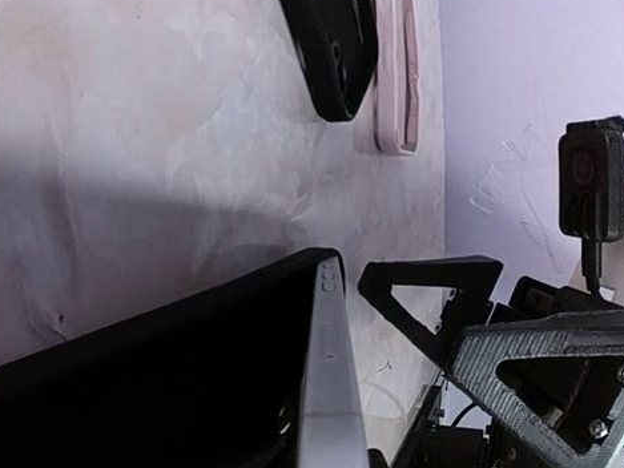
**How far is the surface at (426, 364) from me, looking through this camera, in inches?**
Roughly 18.0 inches.

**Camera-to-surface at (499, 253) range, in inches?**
Roughly 22.9 inches.

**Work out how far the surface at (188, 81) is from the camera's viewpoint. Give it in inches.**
Roughly 4.7 inches.

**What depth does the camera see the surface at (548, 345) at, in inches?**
Roughly 5.0 inches.

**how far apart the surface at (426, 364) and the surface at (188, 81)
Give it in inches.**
Roughly 16.1 inches.

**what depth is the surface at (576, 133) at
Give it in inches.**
Roughly 7.1 inches.

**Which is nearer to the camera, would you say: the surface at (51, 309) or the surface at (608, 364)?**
The surface at (51, 309).

